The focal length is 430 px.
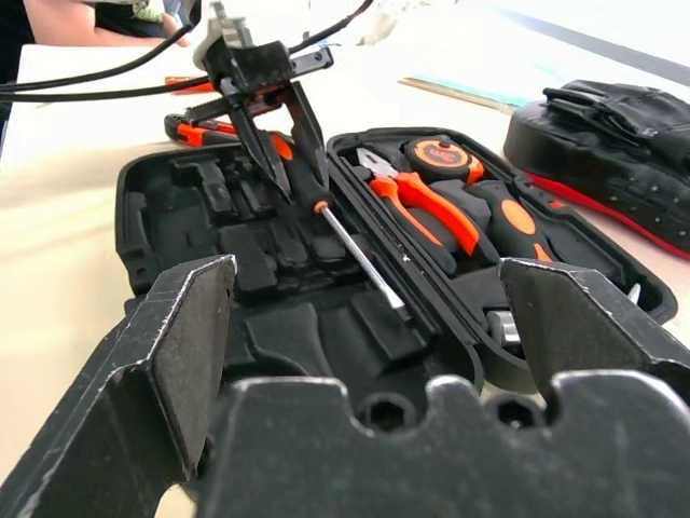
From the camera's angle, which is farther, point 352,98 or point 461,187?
point 352,98

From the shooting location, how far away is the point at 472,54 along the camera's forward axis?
65.1 centimetres

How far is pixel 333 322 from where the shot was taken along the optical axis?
210mm

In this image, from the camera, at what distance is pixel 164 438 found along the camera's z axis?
0.208 ft

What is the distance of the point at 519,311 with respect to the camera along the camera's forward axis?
9.4cm

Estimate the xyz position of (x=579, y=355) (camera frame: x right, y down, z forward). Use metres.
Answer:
(0.040, 0.017, 0.071)

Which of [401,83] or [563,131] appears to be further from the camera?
[401,83]

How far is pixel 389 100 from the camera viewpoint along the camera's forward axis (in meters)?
0.513

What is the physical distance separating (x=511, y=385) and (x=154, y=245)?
0.202m

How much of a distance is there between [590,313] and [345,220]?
0.203 metres

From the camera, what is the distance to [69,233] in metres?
0.263

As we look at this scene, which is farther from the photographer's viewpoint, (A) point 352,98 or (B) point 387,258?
(A) point 352,98

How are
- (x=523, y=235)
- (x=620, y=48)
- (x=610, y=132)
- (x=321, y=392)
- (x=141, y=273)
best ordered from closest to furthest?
(x=321, y=392)
(x=141, y=273)
(x=523, y=235)
(x=610, y=132)
(x=620, y=48)

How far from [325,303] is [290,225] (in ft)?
0.210

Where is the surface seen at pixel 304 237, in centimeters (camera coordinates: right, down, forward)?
(-2.2, -1.1, 25.4)

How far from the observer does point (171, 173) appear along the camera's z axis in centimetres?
29.0

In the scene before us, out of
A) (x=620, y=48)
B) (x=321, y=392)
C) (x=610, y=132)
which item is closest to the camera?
(x=321, y=392)

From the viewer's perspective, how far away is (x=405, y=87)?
556 millimetres

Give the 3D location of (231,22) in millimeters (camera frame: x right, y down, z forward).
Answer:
(-63, -134, 242)

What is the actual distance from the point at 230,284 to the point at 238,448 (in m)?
0.063

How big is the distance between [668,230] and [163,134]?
0.423 meters

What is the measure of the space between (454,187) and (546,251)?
8.0 cm

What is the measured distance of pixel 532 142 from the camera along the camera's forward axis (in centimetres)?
37.2
